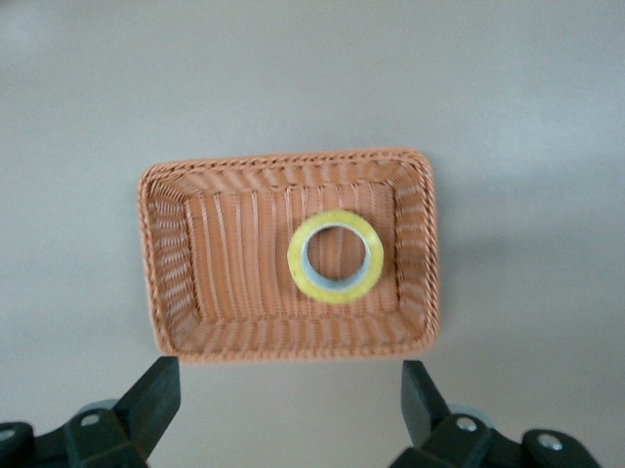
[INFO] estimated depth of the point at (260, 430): 20.9 in
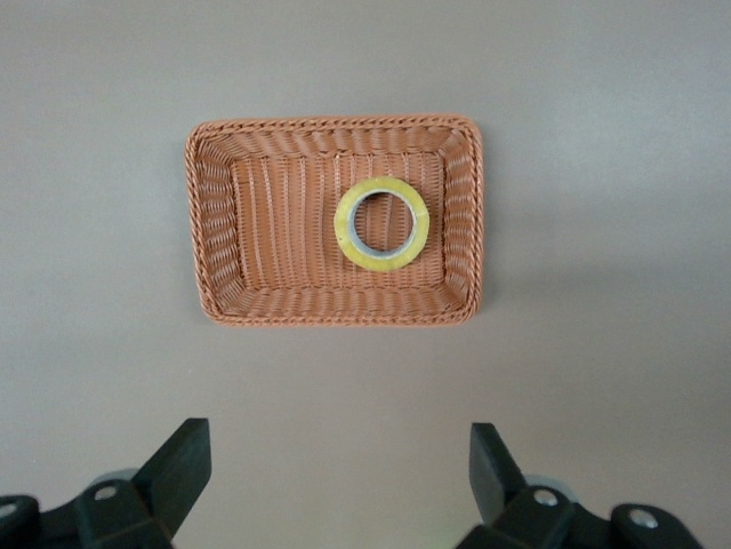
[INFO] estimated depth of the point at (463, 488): 25.2 in
